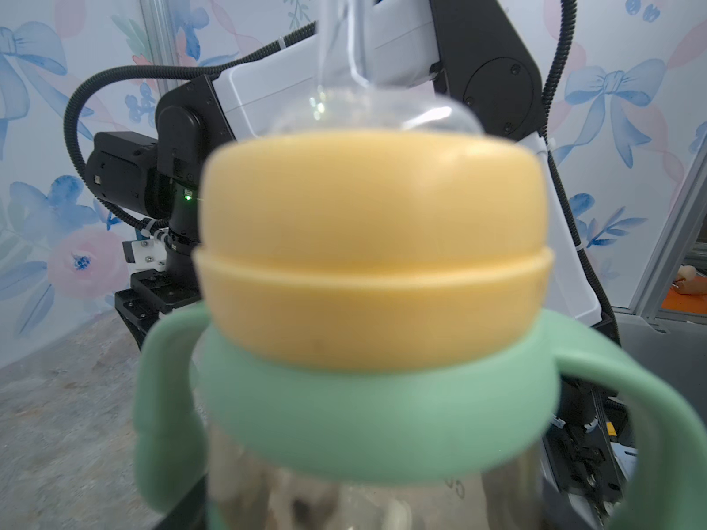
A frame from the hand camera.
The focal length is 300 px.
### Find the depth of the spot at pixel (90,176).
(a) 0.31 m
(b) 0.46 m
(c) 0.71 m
a

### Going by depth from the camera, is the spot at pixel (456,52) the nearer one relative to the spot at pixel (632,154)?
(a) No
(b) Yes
b

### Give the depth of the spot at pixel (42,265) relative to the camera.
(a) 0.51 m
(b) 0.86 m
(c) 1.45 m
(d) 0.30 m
a

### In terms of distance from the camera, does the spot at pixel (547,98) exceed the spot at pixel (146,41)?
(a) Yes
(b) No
b

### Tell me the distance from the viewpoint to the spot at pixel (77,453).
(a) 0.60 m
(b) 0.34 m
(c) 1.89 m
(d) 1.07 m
b

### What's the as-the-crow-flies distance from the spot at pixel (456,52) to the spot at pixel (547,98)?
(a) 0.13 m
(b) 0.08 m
b

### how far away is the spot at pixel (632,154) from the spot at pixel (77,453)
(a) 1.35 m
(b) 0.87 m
b

